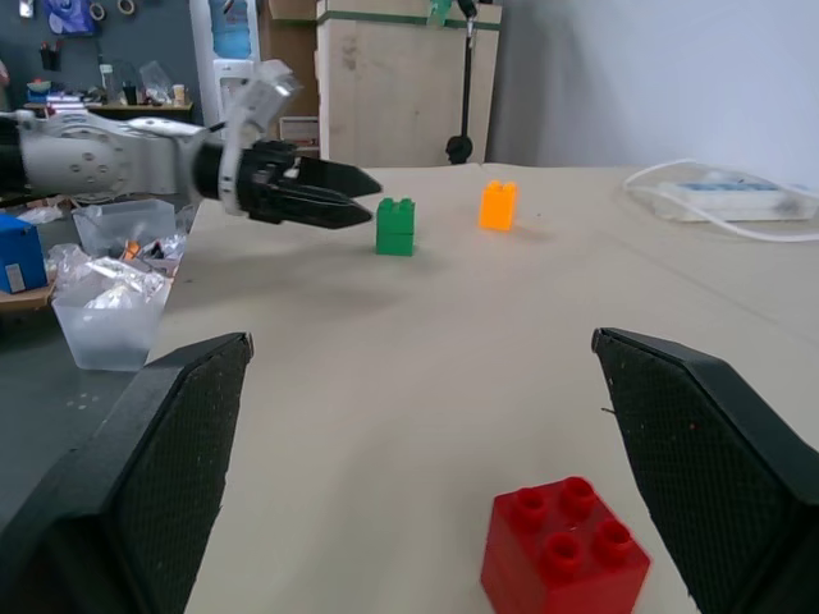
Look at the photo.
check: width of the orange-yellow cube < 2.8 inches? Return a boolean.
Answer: true
